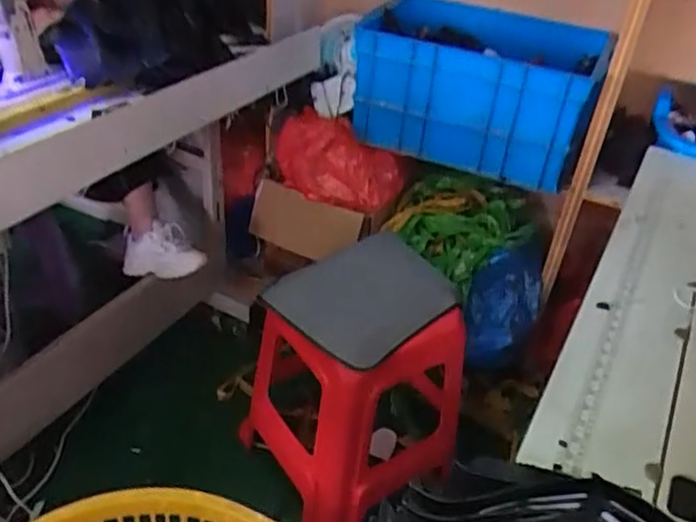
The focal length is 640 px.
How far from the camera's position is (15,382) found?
5.034ft

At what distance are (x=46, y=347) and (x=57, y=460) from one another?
0.887ft

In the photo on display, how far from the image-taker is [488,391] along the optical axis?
178.5 cm

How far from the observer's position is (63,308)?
6.261ft

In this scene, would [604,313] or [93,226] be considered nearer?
[604,313]

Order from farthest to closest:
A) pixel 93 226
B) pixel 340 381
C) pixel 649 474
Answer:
pixel 93 226 > pixel 340 381 > pixel 649 474

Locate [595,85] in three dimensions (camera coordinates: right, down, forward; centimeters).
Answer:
(46.2, -32.7, 119.3)

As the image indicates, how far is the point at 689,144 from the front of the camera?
1220 mm

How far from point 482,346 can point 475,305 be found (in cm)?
12.4

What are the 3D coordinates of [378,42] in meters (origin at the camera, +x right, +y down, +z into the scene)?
(0.088, -0.629, 1.841)

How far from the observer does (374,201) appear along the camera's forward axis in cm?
191.1

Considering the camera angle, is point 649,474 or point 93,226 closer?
point 649,474

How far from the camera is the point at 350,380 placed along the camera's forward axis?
3.961ft

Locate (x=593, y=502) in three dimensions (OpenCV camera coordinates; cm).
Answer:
(16.3, 16.0, 42.3)

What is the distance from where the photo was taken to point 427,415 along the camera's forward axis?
68.83 inches

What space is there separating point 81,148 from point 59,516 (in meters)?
0.70

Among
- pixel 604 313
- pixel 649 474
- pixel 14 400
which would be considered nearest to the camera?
pixel 649 474

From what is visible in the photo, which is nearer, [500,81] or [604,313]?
[604,313]

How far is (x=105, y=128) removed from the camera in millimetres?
1245

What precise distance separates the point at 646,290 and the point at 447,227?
3.128ft

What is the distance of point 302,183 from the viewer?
75.98 inches

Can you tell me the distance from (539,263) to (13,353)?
4.182 ft

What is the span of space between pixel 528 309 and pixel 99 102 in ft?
3.62
